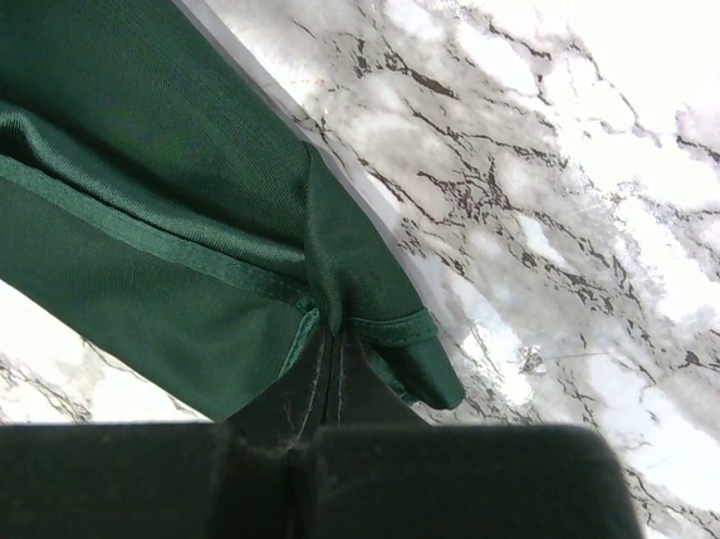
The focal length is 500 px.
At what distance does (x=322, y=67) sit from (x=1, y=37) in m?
0.092

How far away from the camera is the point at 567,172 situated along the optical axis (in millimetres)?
127

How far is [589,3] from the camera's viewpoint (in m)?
0.113

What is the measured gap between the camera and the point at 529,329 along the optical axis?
0.146 metres

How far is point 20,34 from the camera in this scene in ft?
0.446

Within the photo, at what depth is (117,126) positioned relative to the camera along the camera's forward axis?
141 millimetres

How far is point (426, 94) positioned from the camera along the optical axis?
12.8cm

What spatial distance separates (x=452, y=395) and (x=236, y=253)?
0.078 m

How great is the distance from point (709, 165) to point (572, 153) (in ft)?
0.105

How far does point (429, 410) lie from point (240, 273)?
76 mm

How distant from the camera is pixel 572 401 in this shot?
15.2cm

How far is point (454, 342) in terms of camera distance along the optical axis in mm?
152

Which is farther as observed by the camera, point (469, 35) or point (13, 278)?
point (13, 278)

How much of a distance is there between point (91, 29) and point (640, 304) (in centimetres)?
16.8

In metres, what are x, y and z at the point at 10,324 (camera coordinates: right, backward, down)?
(-0.137, -0.190, 0.022)

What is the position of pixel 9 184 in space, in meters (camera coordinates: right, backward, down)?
(-0.101, -0.140, -0.025)

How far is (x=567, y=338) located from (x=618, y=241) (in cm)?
3.2

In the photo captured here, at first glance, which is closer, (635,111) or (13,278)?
(635,111)

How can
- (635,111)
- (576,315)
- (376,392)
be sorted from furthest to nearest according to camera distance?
(576,315) → (635,111) → (376,392)

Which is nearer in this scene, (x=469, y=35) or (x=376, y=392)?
(x=376, y=392)

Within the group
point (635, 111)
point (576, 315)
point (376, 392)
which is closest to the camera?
point (376, 392)

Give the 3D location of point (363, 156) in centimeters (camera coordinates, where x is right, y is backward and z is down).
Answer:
(0.1, -13.7, -3.1)

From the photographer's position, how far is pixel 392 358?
0.479 ft
